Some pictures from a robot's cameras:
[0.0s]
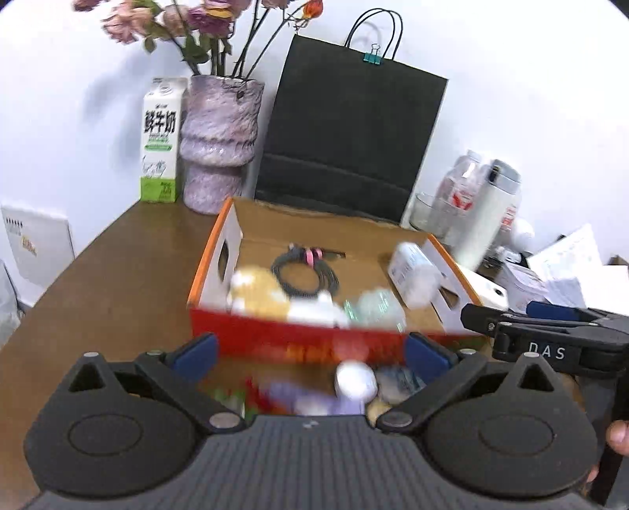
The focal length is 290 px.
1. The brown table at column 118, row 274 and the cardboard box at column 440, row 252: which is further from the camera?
the cardboard box
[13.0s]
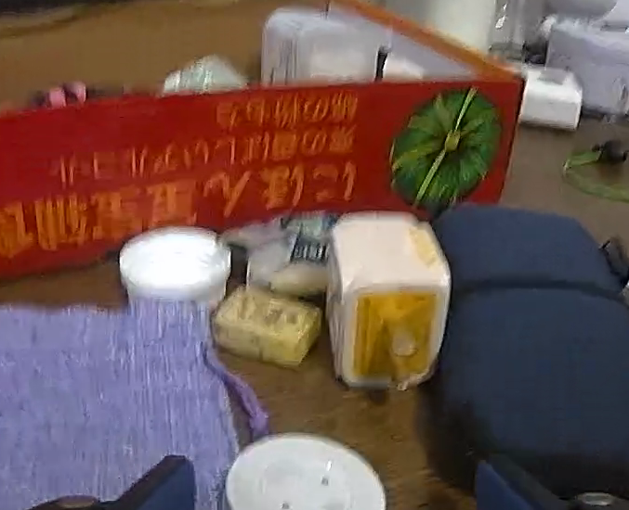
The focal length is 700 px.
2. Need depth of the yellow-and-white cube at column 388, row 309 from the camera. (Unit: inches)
around 8.0 inches
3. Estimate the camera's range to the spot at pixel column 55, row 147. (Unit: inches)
around 9.3 inches
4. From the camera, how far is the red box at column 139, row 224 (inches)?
around 10.5 inches
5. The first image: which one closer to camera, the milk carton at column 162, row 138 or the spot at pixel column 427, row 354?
the spot at pixel column 427, row 354
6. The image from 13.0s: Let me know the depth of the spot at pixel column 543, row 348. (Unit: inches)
around 7.6 inches
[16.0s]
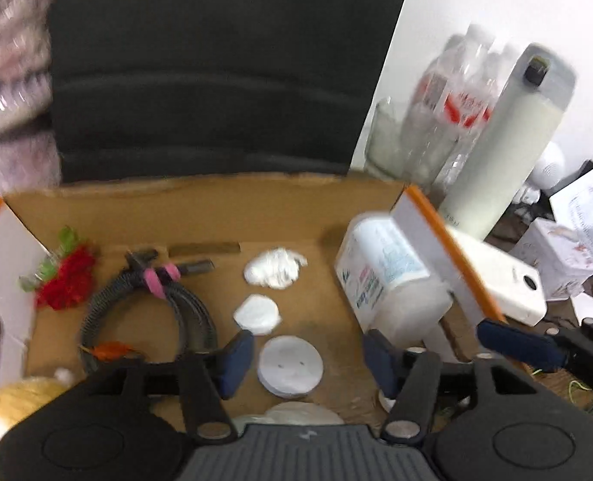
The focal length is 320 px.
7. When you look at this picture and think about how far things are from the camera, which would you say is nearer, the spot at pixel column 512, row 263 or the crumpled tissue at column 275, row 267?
the crumpled tissue at column 275, row 267
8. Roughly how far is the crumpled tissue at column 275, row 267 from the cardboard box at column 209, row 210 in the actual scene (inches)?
around 2.4 inches
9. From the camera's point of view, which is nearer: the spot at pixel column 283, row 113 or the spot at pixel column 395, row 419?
the spot at pixel column 395, row 419
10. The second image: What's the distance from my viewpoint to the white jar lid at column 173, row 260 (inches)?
around 9.8 inches
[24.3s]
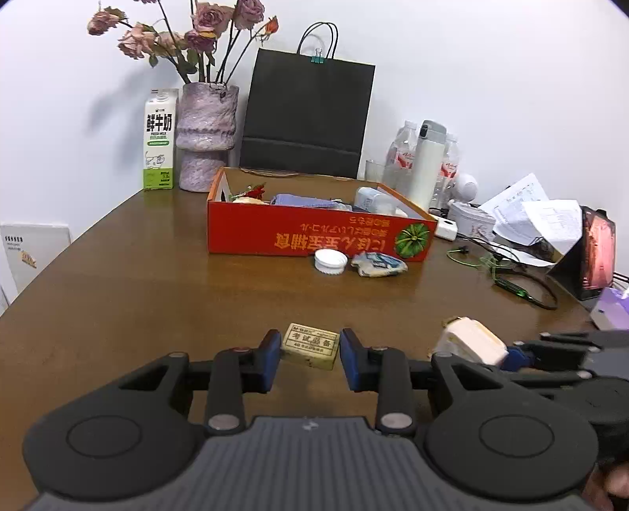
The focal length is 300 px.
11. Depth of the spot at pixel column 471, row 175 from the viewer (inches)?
around 29.9 inches
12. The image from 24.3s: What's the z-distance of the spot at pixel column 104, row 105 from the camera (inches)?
around 22.0 inches
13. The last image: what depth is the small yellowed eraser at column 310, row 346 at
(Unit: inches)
around 5.8 inches
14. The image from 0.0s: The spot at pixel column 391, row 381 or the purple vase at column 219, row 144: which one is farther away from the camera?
the purple vase at column 219, row 144
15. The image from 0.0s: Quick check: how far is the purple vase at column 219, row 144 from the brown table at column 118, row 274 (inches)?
around 9.7 inches
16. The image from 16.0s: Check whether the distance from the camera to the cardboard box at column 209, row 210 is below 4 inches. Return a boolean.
false
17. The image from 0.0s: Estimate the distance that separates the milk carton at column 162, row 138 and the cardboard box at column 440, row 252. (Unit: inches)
around 19.8 inches
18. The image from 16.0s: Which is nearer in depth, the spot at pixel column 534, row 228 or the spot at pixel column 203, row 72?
the spot at pixel column 203, row 72
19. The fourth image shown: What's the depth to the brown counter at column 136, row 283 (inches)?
around 11.2 inches
